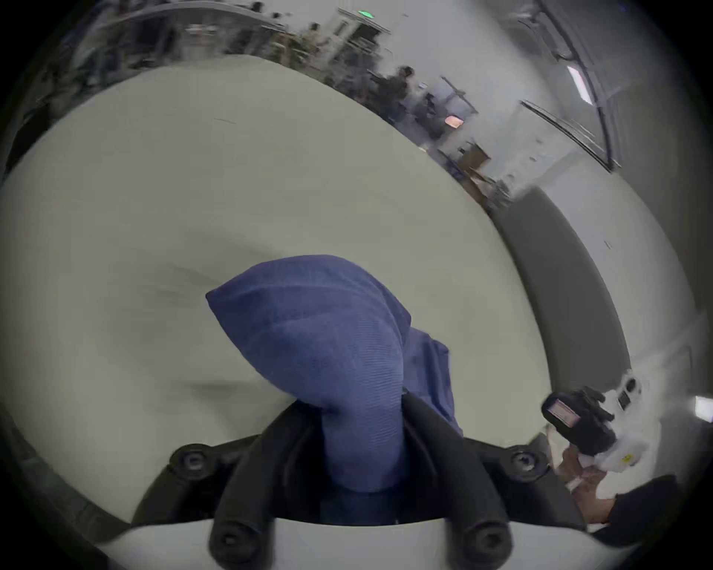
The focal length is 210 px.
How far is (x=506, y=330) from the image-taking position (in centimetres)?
51.2

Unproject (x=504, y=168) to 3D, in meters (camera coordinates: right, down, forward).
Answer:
(5.602, -4.442, 5.924)

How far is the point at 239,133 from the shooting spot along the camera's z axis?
0.254 m

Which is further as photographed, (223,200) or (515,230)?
(515,230)

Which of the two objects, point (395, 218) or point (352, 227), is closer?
point (352, 227)

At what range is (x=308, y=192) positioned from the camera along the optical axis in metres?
0.279

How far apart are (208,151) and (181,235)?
151 mm

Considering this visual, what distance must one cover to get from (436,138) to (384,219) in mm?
7752

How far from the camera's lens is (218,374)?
128mm

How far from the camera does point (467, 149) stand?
13.813ft

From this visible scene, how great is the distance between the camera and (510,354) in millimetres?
463

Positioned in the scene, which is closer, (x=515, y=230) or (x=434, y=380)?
(x=434, y=380)

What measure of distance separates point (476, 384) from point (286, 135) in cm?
57.3

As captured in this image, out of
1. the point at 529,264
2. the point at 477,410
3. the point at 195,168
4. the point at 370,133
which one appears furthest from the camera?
the point at 529,264

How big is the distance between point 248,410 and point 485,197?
504.9 cm

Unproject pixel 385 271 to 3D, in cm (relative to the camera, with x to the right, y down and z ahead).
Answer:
(4.0, -2.0, 29.3)

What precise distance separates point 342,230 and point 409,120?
21.246 ft

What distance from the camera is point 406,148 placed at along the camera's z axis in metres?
0.810

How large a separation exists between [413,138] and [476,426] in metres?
5.757

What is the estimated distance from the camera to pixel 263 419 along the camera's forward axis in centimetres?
13.1

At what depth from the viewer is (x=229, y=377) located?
0.132 meters

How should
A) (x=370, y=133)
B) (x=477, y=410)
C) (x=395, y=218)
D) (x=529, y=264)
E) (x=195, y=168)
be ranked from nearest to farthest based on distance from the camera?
(x=195, y=168) < (x=477, y=410) < (x=395, y=218) < (x=370, y=133) < (x=529, y=264)

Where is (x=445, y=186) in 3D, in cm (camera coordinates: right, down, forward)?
(41.6, -46.7, 87.0)
